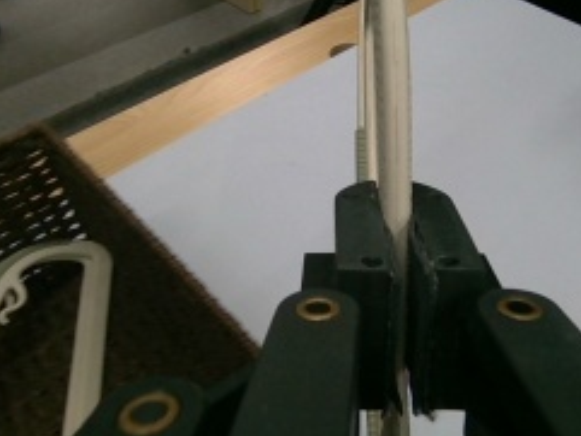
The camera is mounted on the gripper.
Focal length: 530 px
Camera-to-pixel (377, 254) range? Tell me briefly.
I'd say 81 millimetres.
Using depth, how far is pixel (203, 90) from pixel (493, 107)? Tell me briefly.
It comes to 307 millimetres.
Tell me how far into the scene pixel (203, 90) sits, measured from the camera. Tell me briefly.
About 570 millimetres from the camera.
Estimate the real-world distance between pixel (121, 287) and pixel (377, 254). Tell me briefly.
About 328 millimetres.
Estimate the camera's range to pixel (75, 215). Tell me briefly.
Depth: 377 millimetres.
